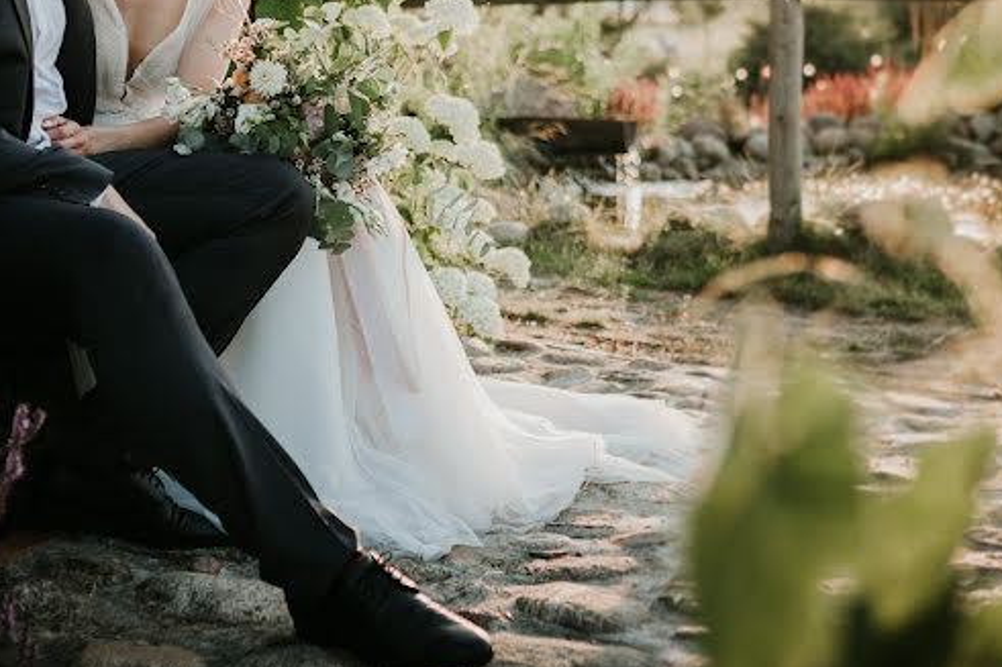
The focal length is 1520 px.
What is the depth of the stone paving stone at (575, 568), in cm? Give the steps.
Endpoints: (525, 571), (639, 566)
Actual span ≈ 22.7 cm
Span in the image = √((639 - 525)² + (571 - 566)²) = 114 px
Distance from the camera = focal length × actual span / span in the image = 1520 × 22.7 / 114 = 302.7 cm
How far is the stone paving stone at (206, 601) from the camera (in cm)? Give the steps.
Endpoints: (139, 591), (287, 607)
Actual span ≈ 26.5 cm
Span in the image = √((287 - 139)² + (607 - 591)²) = 149 px
Distance from the camera = focal length × actual span / span in the image = 1520 × 26.5 / 149 = 270.3 cm
